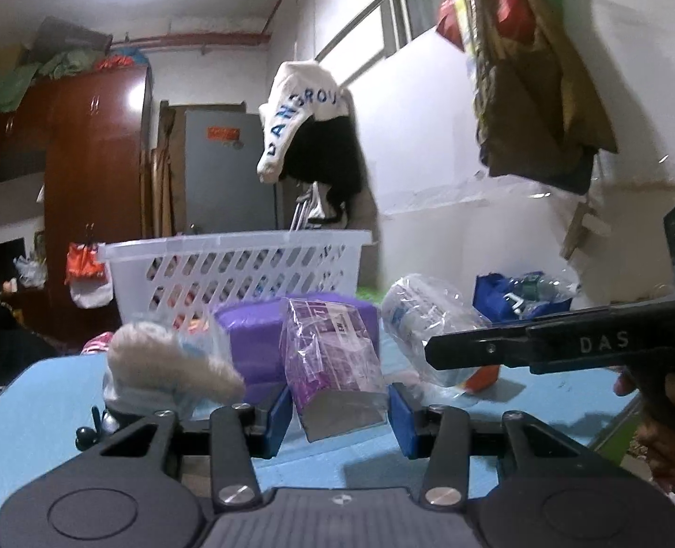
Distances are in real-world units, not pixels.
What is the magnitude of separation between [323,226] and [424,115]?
2.443 ft

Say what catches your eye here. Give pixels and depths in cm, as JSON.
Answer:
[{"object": "white basket", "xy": [241, 265], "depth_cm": 31.2}, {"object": "purple tissue pack", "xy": [255, 340], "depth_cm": 22.4}, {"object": "purple packet", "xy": [334, 354], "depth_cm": 14.8}, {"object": "plush toy", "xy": [170, 366], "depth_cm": 12.6}]

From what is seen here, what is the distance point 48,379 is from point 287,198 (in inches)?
106.06

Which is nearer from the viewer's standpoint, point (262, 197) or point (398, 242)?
point (398, 242)

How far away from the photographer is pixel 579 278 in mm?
663

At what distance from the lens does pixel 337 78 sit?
1663 mm

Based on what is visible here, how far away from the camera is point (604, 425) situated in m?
0.178

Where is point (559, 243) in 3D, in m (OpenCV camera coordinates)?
(0.531, -0.087, 0.717)

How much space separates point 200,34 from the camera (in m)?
2.511

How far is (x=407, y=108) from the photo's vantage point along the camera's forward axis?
1.210 meters

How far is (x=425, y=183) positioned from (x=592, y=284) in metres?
0.682

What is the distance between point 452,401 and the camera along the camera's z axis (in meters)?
0.240

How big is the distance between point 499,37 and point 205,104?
9.288 feet

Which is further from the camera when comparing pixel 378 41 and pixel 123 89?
pixel 123 89

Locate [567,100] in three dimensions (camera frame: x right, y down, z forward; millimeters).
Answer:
(424, -341, 492)

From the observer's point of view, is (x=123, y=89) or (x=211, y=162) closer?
(x=123, y=89)

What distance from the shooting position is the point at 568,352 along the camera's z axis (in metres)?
0.114

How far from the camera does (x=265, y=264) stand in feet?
1.054
